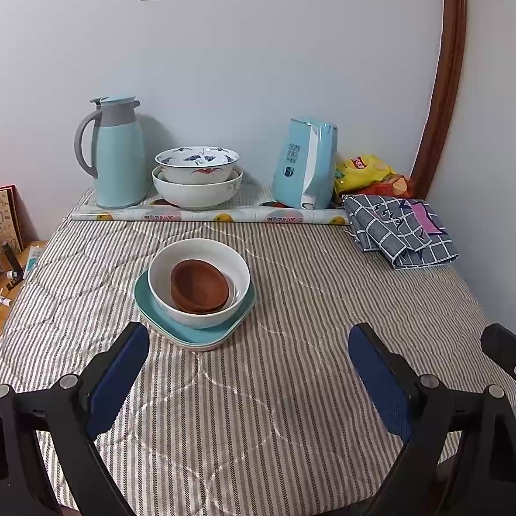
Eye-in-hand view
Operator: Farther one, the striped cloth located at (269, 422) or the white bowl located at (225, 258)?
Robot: the white bowl
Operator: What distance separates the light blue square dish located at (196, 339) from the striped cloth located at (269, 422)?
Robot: ~5.0 inches
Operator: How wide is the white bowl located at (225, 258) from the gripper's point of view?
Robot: ~4.8 inches
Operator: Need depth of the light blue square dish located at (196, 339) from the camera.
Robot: ~11.7 inches
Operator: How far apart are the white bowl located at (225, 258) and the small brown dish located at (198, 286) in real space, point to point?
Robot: ~2.1 inches
